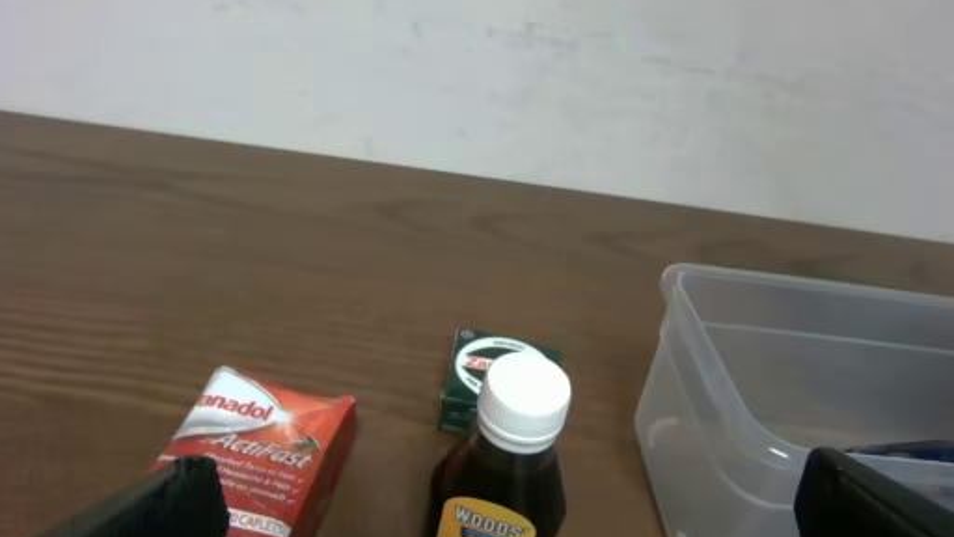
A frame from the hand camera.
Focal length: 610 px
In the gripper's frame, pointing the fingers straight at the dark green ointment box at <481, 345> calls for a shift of 9 mm to the left and 118 mm down.
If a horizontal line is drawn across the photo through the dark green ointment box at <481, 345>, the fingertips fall below it.
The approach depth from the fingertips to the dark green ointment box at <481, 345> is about 220 mm.
